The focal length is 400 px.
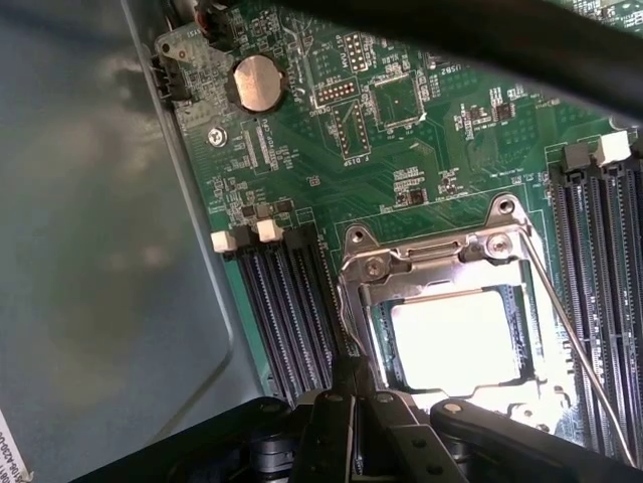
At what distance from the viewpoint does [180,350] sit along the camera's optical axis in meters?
0.15

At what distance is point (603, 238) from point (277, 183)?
12.1 cm

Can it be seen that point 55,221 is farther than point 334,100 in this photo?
No

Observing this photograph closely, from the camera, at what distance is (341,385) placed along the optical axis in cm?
11.7

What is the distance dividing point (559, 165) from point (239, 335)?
5.71 inches

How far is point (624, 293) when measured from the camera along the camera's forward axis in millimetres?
138

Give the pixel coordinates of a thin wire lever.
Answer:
(573, 332)

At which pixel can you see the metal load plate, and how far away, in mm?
(433, 263), 149 mm

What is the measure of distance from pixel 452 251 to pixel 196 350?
105mm

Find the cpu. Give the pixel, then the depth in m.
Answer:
(458,341), 0.153 m

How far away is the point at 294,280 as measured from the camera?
6.65 inches

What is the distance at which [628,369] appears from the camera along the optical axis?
14.5 cm

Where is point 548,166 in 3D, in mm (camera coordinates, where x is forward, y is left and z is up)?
(136, -79, 28)

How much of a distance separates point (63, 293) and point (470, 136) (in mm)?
138

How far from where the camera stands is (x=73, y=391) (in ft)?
0.34

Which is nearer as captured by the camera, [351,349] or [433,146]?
[433,146]

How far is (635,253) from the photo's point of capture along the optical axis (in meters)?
0.13

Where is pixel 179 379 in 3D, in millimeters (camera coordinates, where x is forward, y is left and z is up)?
(143, 51, -49)

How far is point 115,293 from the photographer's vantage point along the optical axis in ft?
0.40

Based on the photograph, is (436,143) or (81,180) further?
(436,143)
